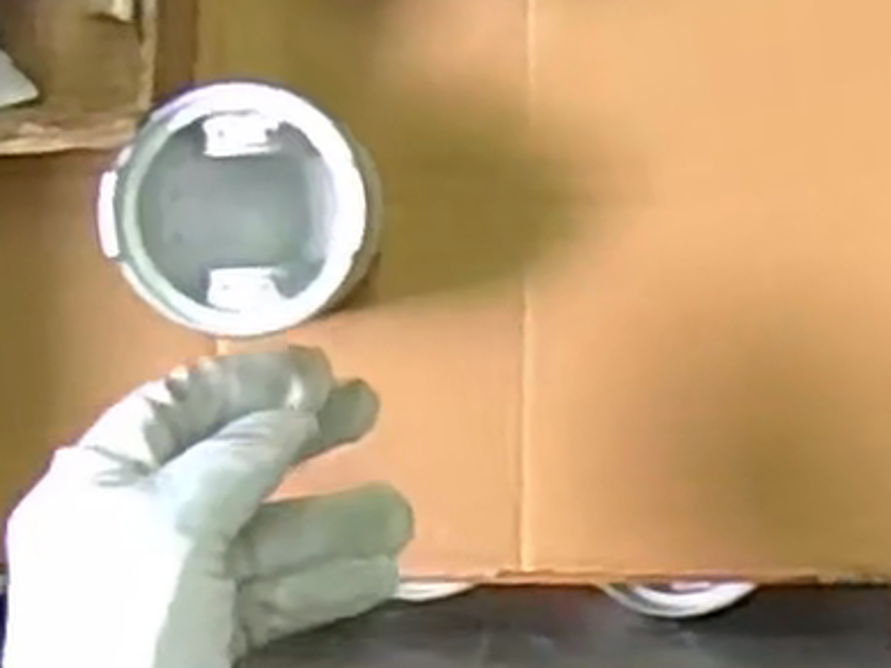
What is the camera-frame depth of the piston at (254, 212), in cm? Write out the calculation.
Edges: (96, 210), (380, 210)
Actual size across the view ≈ 10.1 cm
Apparent size = 380 − 96 = 284 px
Focal length ≈ 1720 px
Distance = focal length × actual size ÷ apparent size = 1720 × 10.1 ÷ 284 = 61.2 cm
